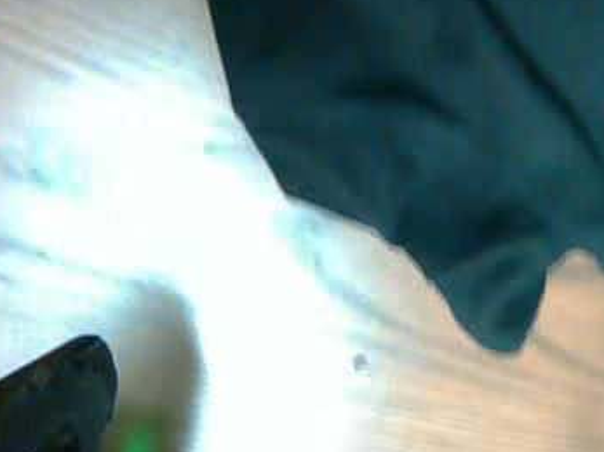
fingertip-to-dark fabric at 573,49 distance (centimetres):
20.3
